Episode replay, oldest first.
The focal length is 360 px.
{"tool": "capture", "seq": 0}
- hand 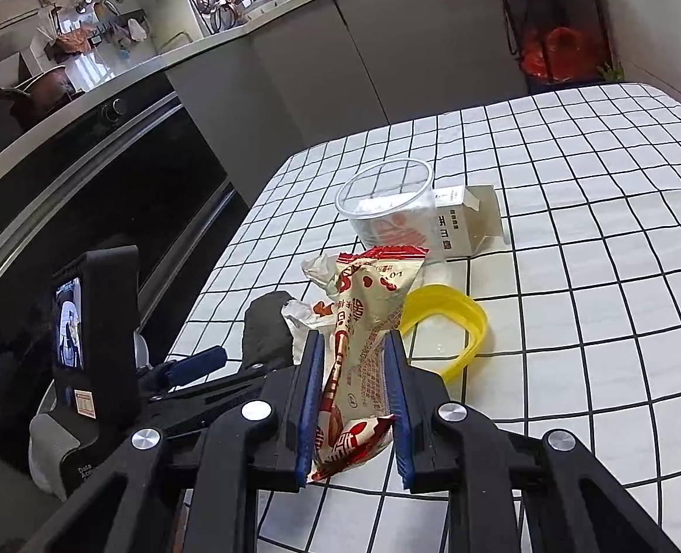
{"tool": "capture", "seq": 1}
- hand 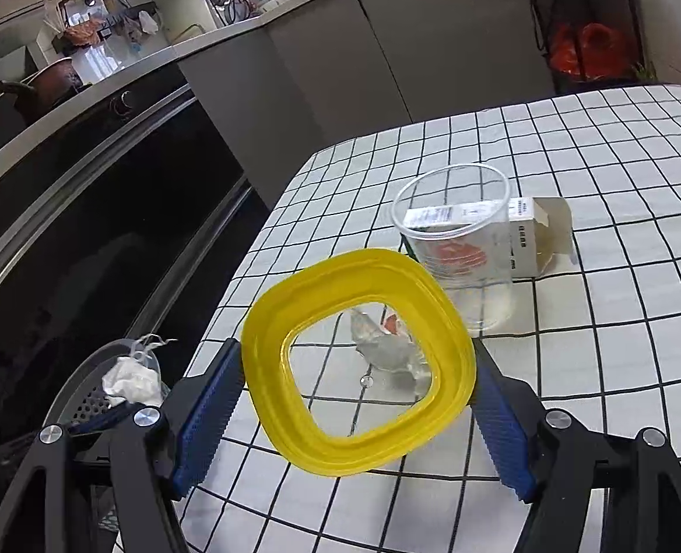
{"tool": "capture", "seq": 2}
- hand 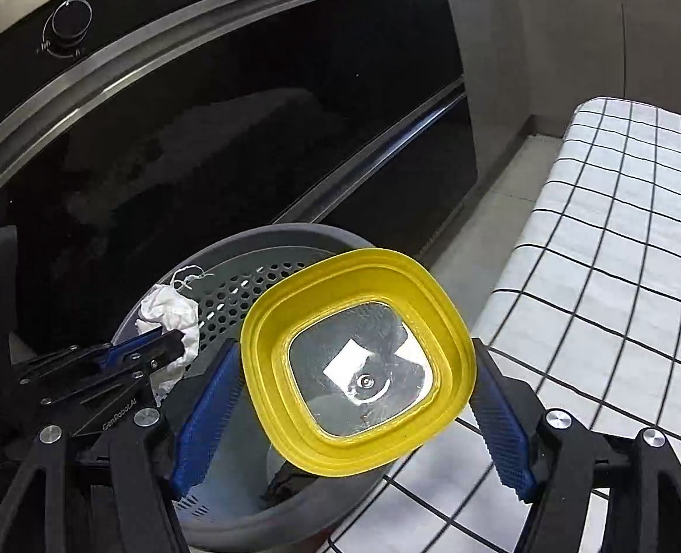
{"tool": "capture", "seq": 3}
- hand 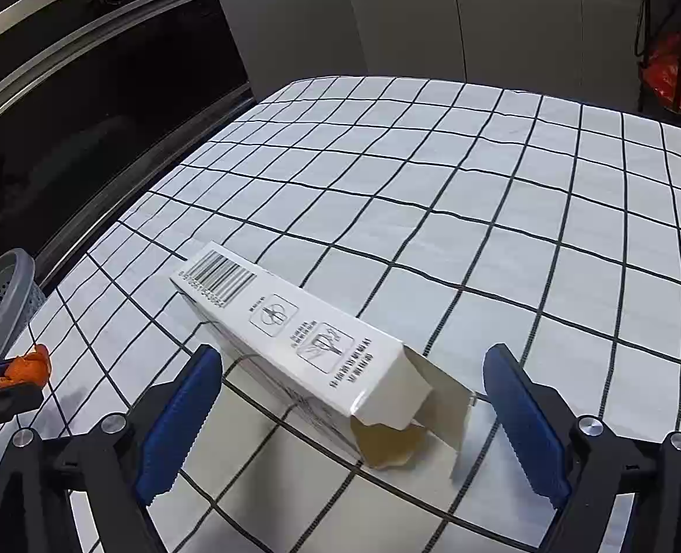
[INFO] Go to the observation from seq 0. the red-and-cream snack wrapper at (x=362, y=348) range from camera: 0.130 metres
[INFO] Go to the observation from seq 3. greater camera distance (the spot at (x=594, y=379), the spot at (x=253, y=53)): The spot at (x=253, y=53)
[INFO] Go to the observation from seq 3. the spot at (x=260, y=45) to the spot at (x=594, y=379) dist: 0.909 metres
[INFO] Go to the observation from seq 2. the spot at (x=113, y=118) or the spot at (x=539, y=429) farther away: The spot at (x=113, y=118)
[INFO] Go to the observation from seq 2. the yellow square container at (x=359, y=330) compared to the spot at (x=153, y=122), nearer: The yellow square container at (x=359, y=330)
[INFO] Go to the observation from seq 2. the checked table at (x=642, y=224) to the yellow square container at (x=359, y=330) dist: 0.261 metres
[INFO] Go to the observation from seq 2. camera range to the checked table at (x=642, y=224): 0.214 metres
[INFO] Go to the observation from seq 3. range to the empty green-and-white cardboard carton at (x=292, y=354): 0.101 metres
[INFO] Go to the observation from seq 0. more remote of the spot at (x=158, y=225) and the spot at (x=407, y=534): The spot at (x=158, y=225)
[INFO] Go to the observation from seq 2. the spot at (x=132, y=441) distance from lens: 0.066 metres
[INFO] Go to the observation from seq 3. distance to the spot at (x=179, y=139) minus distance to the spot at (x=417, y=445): 0.536 metres
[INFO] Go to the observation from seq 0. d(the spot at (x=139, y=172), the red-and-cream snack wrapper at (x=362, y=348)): 0.771 metres
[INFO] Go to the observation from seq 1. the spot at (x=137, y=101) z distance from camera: 0.615 metres
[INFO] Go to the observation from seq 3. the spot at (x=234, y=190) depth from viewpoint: 0.284 metres
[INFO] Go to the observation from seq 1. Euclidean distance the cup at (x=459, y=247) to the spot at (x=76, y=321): 0.614 metres
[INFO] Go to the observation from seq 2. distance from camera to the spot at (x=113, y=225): 0.320 metres
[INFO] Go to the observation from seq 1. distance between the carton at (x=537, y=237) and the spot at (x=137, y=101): 0.781 metres
